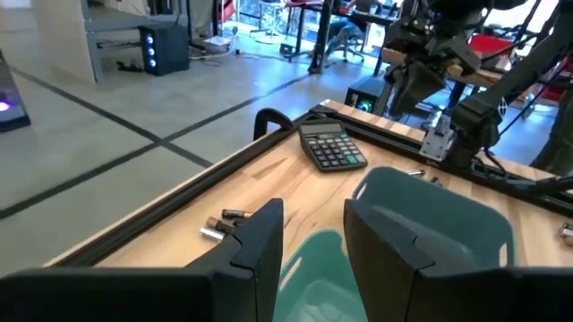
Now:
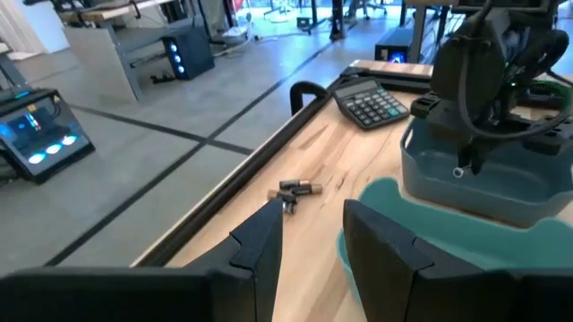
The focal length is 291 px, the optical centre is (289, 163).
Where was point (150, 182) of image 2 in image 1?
[87, 172]
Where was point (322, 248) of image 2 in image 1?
hidden
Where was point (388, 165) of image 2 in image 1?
[336, 213]
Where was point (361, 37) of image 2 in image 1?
[336, 77]
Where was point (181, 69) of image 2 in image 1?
[152, 62]
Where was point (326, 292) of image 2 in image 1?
out of view
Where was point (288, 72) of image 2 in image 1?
[261, 93]
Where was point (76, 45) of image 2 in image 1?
[40, 8]
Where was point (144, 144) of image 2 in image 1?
[91, 130]
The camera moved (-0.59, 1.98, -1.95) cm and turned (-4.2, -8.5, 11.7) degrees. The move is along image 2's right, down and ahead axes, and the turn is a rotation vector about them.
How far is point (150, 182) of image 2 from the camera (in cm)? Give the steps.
In image 1: (87, 172)
Lens distortion: small
With the camera's turn undone = (87, 172) rotated by (4.2, 8.5, -11.7) degrees = (149, 184)
Disparity in y = 184 - 182 = 2 px, too small to triangulate
Estimated depth ≈ 185.7 cm
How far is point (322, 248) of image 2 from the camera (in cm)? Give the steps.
In image 1: hidden, so can't triangulate
Estimated depth ≈ 37.7 cm
